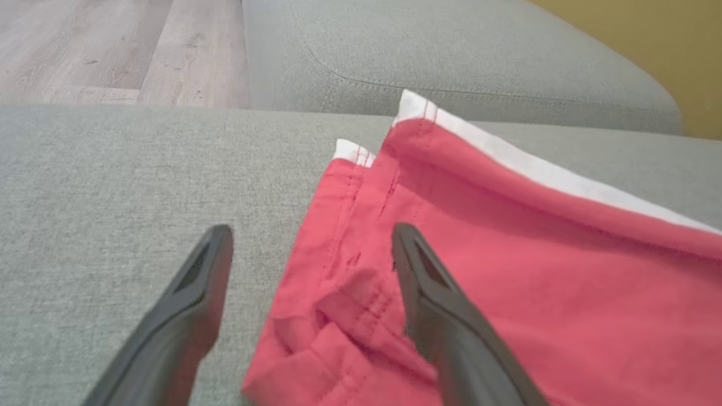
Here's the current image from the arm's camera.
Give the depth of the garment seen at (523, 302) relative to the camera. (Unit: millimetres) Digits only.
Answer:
140
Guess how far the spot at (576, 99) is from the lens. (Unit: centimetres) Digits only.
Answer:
50.7
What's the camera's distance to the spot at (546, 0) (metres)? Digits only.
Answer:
0.893
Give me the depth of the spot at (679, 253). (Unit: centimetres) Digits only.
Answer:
16.3
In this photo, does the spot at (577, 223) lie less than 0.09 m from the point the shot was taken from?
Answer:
no
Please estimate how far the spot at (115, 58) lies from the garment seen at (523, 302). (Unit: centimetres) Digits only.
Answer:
122.3
